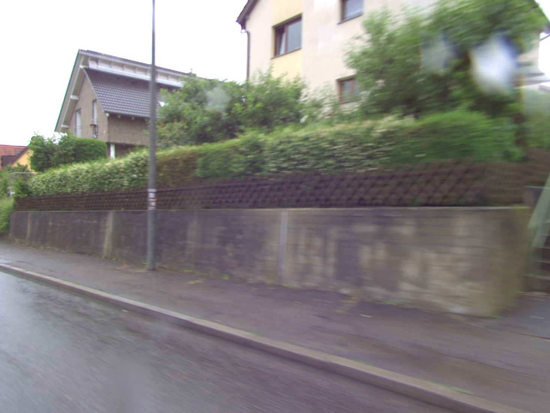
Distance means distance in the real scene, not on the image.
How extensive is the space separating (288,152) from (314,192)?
988mm

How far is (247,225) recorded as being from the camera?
22.6ft

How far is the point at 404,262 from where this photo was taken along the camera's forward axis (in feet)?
17.0

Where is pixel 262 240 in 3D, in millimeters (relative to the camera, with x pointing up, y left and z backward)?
(-576, 233, -6670)

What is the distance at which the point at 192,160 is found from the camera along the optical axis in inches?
329

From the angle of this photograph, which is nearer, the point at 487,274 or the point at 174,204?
the point at 487,274

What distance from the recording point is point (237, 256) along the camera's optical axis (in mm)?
7013

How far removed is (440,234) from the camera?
4907 mm

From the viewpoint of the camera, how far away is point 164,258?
8.34m

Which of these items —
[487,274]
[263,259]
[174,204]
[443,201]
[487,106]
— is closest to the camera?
[487,274]

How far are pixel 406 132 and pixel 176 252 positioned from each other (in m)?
5.21

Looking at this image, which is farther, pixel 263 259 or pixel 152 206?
pixel 152 206

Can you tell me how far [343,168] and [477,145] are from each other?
6.20 ft

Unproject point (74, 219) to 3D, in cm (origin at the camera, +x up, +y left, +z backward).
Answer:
(-38, 624, -1128)

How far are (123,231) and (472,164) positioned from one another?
7986 millimetres

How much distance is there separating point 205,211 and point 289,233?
2.31 metres

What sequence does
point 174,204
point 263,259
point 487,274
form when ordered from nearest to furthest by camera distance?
point 487,274 → point 263,259 → point 174,204

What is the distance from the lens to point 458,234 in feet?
15.7

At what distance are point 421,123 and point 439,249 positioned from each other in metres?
1.82

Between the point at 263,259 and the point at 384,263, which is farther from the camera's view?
the point at 263,259

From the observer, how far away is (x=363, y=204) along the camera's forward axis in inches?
242

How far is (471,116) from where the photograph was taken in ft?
16.6

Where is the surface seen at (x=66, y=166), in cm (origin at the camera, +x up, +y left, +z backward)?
(159, 870, -1512)
